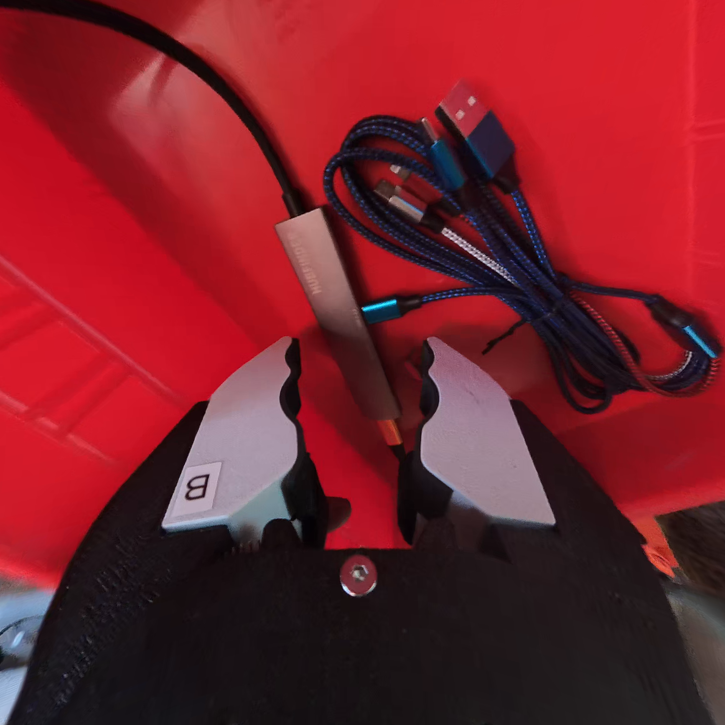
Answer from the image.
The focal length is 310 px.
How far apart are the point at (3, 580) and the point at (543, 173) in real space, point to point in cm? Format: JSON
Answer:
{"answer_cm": 55.2}
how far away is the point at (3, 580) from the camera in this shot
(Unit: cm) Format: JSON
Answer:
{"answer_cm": 31.3}
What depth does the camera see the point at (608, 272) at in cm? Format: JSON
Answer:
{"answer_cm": 12.9}
